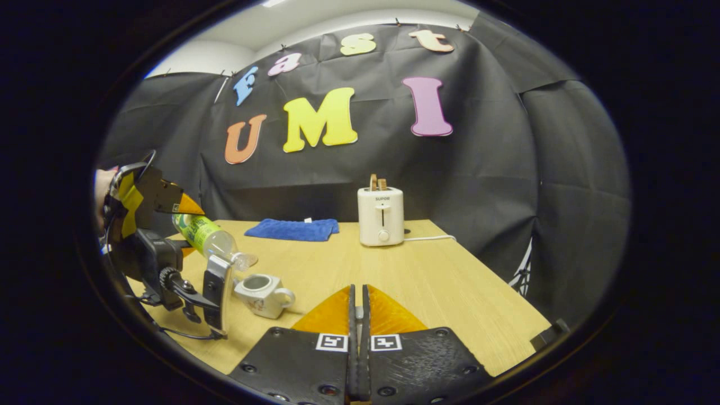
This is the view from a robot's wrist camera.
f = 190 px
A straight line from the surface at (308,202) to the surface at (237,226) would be 38.6 centimeters long.
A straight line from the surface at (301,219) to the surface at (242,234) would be 28.0 centimeters long.
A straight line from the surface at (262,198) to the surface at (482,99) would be 111.2 centimeters long.
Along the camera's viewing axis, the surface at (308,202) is 74.2 centimeters out.
